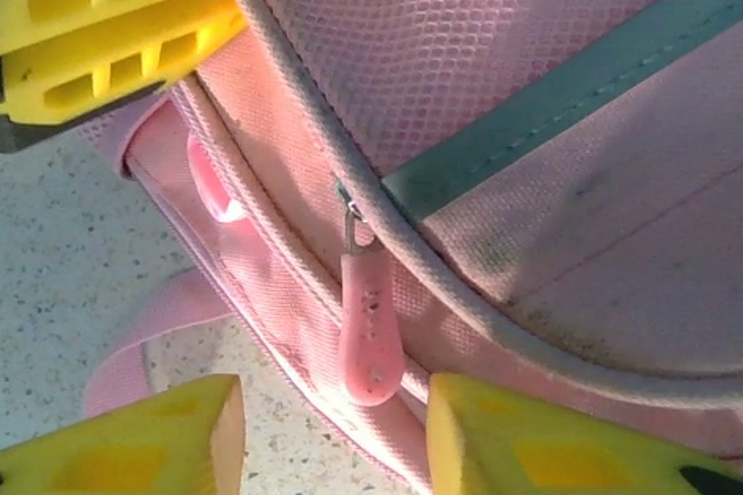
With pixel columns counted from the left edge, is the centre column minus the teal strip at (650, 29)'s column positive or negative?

negative

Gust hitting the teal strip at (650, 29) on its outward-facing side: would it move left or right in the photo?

left

